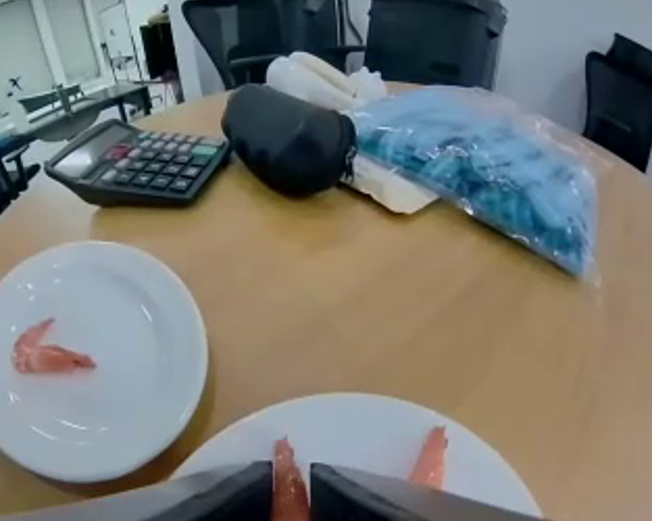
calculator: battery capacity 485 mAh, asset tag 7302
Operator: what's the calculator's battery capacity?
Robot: The calculator's battery capacity is 485 mAh.
Operator: What's the distance to the point at (261, 203) from the camera position?
Robot: ~245 millimetres
Operator: Of the point at (128, 73) and the point at (559, 486), which has the smaller depth?
Robot: the point at (559, 486)
Operator: Work out how far the glossy white round plate seen at (365, 426) is from the camera's viewpoint.
Robot: ~111 millimetres
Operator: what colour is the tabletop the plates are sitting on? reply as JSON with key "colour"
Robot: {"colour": "light brown"}
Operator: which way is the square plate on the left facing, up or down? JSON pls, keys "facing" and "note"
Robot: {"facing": "up", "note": "the plate on the left is round, not square"}
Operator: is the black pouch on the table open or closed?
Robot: looks closed
Operator: Find the difference in distance from the camera, the point at (59, 213) versus the point at (453, 338).
Robot: ~77 millimetres
